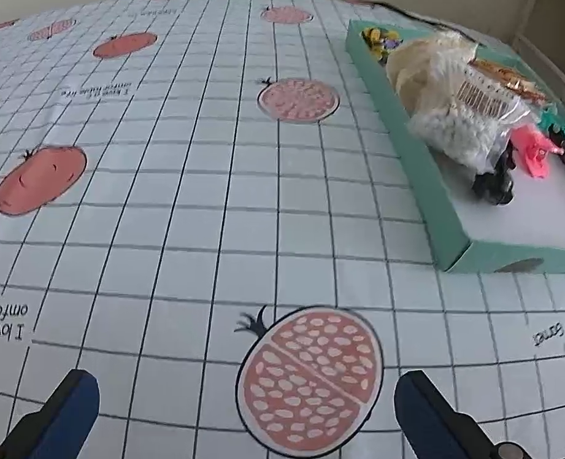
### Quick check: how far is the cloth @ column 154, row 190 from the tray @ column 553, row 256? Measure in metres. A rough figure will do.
roughly 0.24 m

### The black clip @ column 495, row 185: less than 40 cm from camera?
yes

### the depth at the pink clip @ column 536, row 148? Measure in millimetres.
That's 253 mm.

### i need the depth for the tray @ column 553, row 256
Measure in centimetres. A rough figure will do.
Roughly 18 cm from the viewpoint.

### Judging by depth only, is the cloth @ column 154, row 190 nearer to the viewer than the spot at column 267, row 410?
no

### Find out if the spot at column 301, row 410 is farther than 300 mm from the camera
no

